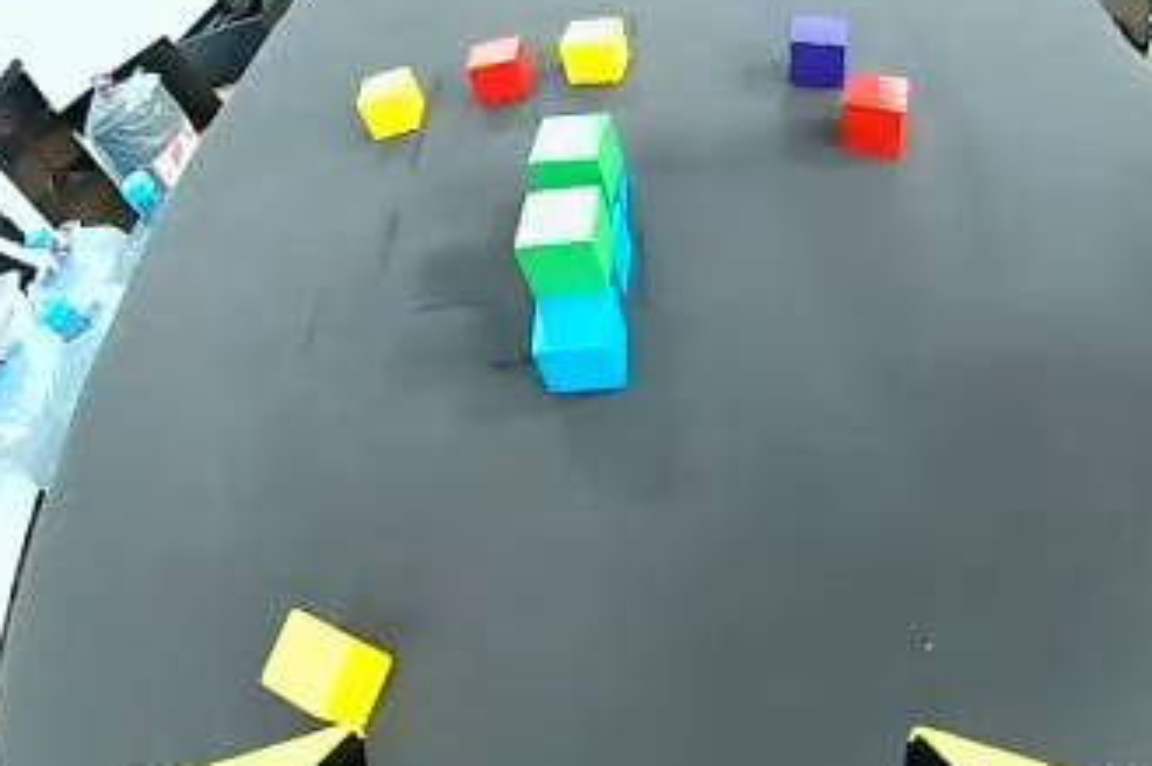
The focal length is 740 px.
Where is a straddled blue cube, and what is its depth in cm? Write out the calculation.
Pixel: (579, 334)
Edge pixels: (581, 295), (581, 393)
Apparent size = 393 − 295 = 98 px
Real size ≈ 3.8 cm
Distance from the camera = focal length × real size ÷ apparent size = 740 × 3.8 ÷ 98 = 28.7 cm
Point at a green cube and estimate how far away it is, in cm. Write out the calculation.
Pixel: (565, 243)
Edge pixels: (515, 247), (609, 237)
Apparent size = √((609 − 515)² + (247 − 237)²) = 95 px
Real size ≈ 3.4 cm
Distance from the camera = focal length × real size ÷ apparent size = 740 × 3.4 ÷ 95 = 26.5 cm
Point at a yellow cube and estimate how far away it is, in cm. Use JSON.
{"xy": [330, 673], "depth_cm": 22.4}
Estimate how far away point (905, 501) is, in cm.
24.8
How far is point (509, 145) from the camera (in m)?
0.38
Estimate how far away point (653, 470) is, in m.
0.27
